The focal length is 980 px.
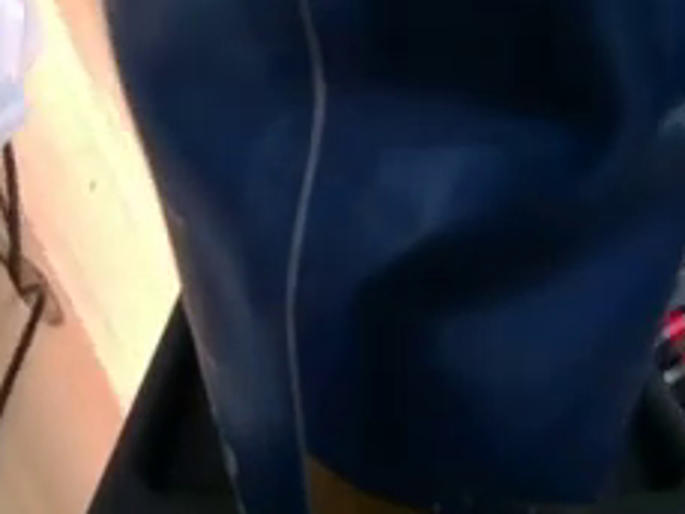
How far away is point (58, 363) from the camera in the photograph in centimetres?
48.2

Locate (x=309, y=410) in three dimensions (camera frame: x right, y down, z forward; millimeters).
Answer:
(-2, 9, 57)

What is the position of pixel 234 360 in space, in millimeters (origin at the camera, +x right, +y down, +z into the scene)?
(-6, 6, 58)

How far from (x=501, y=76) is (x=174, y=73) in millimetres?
16

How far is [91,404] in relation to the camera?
1.597 ft

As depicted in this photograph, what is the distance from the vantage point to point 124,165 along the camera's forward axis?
21.95 inches

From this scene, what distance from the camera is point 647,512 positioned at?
0.078 meters

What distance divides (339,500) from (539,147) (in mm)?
26

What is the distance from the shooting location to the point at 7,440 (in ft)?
1.311

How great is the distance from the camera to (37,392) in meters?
0.447

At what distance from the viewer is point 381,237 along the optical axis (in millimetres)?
50

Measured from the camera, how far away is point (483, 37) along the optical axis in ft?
0.151

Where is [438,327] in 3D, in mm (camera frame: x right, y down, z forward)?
(5, 4, 53)

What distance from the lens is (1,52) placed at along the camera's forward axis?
0.291 metres

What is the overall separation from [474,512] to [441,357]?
1.2 cm
